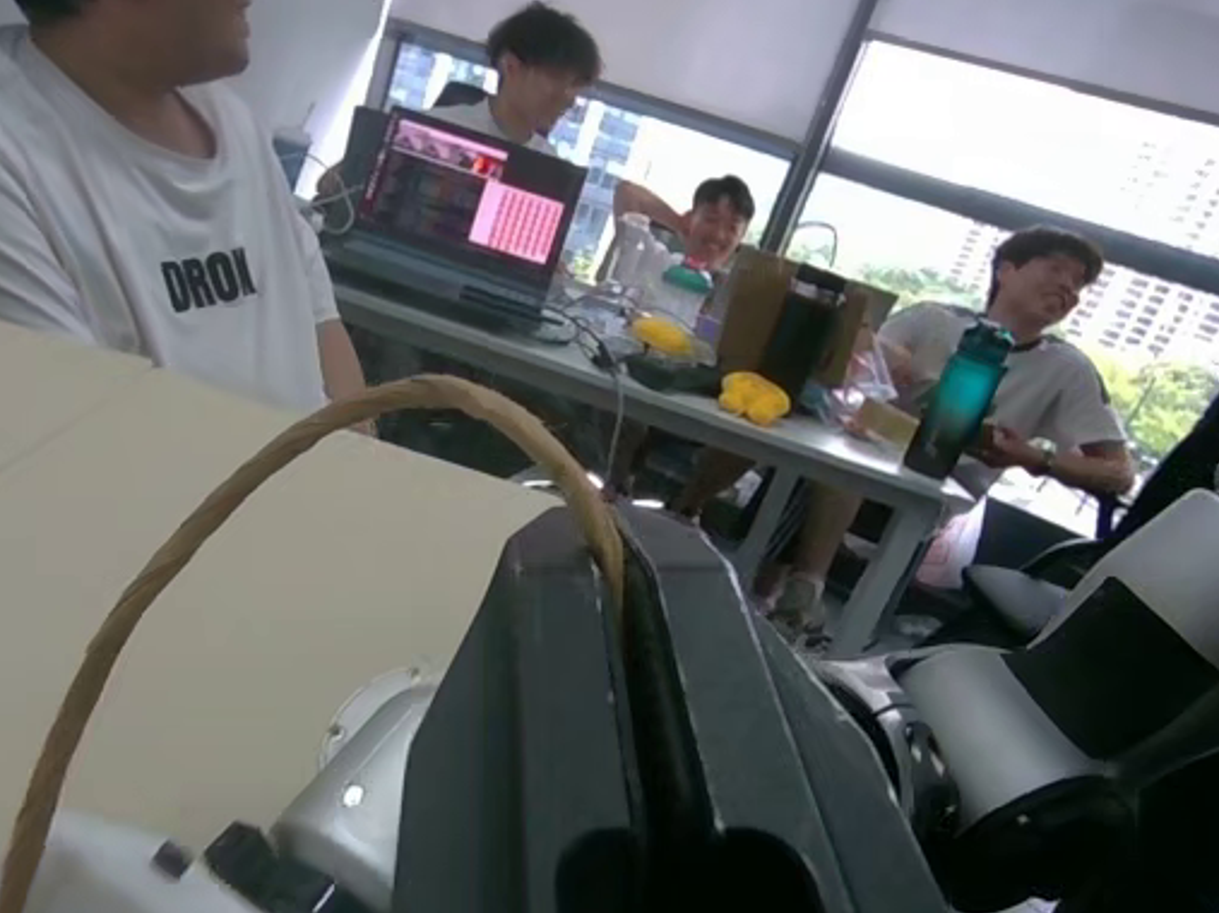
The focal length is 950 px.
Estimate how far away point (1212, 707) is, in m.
0.277
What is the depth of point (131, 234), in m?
0.855
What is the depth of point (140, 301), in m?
0.855
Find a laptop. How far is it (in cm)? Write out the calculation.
Location: (465, 215)
Opposite edges: (365, 189), (559, 252)
Size in the image = sqrt((559 - 365)^2 + (252 - 189)^2) = 204 px
Actual size: about 30.3 cm
Depth = focal length * actual size / size in the image = 950 * 30.3 / 204 = 141.1 cm
